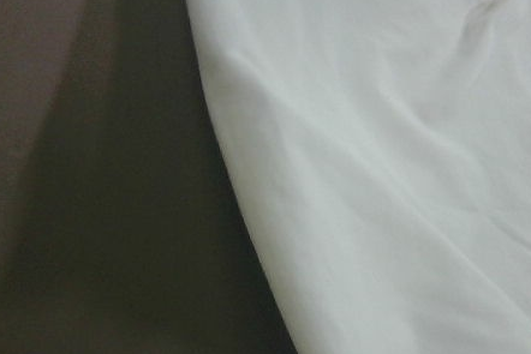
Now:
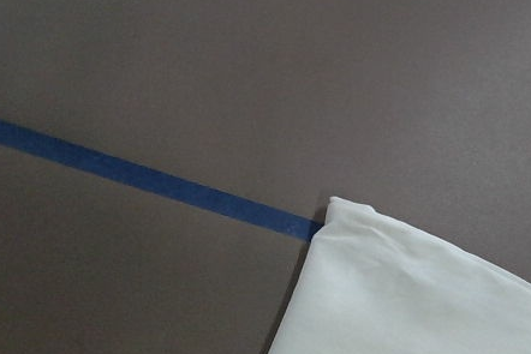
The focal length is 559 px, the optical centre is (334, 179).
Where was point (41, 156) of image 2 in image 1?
out of view
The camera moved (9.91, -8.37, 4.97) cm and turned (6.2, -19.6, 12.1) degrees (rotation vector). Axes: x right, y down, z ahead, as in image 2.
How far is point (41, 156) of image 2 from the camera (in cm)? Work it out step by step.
Match in image 1: out of view, so can't triangulate
Estimated depth ≈ 23.6 cm
